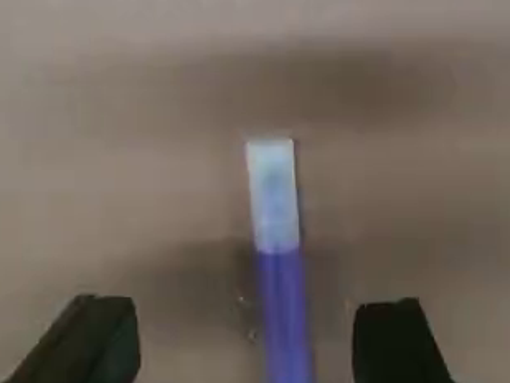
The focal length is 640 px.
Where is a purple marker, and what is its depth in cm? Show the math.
Location: (269, 157)
Endpoints: (264, 322), (305, 318)
Span in the image = √((305 - 264)² + (322 - 318)²) = 41 px
True span ≈ 1.4 cm
Distance from the camera = focal length × true span / span in the image = 640 × 1.4 / 41 = 21.9 cm
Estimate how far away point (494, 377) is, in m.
0.23
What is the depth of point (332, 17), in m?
0.21
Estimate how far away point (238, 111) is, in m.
0.21
